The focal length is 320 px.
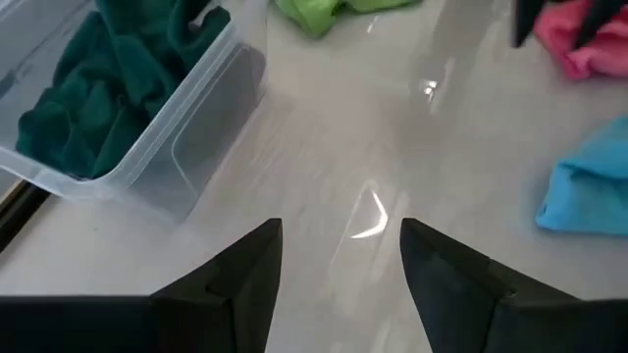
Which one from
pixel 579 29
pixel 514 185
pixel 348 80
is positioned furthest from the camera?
pixel 348 80

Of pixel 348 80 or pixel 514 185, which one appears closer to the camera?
pixel 514 185

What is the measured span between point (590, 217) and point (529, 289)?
0.368 metres

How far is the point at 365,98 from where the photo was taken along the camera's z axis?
0.410 meters

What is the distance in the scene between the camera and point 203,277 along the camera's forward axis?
64mm

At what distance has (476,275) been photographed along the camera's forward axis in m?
0.067

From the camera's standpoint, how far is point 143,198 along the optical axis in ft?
0.825

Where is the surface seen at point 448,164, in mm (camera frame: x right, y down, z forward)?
(158, -18, 378)

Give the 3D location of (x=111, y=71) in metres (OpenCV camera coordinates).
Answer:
(-0.176, -0.093, 0.271)

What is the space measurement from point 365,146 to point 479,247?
169 millimetres

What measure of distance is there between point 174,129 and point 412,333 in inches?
11.21

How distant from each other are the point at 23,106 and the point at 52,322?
345 millimetres

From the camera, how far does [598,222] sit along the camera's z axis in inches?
13.16

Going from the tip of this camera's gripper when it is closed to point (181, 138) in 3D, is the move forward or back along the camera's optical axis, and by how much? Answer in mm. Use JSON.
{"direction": "forward", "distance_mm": 141}

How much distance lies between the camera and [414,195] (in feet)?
1.189

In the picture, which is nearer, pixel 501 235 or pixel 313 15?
pixel 501 235

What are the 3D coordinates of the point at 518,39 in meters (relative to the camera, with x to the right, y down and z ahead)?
(0.182, -0.126, 0.283)

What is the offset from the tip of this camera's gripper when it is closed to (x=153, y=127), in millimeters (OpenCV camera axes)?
(-122, -54, 107)

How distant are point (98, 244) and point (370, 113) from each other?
1.128 feet

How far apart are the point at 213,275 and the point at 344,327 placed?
0.281m

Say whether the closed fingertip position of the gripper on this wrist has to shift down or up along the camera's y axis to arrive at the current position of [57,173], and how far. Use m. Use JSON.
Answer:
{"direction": "up", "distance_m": 0.023}

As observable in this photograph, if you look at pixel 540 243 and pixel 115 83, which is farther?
pixel 540 243

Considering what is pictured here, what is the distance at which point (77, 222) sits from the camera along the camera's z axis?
343 mm

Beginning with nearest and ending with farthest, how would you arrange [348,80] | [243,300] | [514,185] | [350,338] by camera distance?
[243,300]
[350,338]
[514,185]
[348,80]

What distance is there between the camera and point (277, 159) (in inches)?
14.79

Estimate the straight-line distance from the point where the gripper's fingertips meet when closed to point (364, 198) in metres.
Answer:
0.255

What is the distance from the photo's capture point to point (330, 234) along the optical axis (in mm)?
345
